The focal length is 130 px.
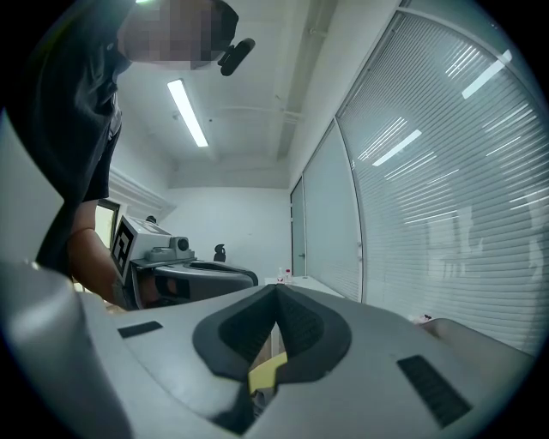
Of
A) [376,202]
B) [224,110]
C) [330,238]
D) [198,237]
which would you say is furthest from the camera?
[198,237]

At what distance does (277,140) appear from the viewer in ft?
8.307

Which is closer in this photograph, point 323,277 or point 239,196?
point 323,277

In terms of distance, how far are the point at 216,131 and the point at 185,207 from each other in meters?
1.817

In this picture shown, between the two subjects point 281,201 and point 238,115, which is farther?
point 281,201

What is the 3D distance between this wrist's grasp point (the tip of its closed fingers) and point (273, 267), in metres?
2.695

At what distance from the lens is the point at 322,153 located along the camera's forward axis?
4.484ft

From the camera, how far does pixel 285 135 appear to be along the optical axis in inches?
101.55

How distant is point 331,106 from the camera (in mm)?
1031

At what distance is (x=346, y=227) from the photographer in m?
0.966

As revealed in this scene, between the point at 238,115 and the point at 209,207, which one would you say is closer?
the point at 238,115

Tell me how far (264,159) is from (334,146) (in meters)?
2.365

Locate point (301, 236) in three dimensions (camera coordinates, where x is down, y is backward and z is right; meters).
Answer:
(0.260, -2.086, 0.419)

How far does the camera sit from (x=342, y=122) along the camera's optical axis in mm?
934

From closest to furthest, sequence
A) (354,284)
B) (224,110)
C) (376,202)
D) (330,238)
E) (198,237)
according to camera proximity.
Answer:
1. (376,202)
2. (354,284)
3. (330,238)
4. (224,110)
5. (198,237)

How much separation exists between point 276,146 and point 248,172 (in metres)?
0.916

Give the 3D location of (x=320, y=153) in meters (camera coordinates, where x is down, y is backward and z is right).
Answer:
(-0.809, -1.415, 0.535)

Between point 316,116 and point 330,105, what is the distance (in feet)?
1.329

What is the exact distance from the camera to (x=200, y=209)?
2710 mm

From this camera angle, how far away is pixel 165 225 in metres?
2.532

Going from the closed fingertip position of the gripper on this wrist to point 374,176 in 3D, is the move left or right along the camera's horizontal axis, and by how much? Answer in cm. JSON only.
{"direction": "right", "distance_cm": 62.4}

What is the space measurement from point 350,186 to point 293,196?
5.840 feet

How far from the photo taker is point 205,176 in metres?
2.884

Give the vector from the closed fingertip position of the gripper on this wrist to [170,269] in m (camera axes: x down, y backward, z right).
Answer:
(0.001, -0.008, -0.109)

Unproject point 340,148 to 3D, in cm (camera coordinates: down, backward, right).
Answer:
(-64.7, -101.7, 58.0)

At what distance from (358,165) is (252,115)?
223.2 centimetres

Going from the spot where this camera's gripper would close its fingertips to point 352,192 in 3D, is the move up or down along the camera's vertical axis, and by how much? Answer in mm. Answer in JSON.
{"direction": "up", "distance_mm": 258}
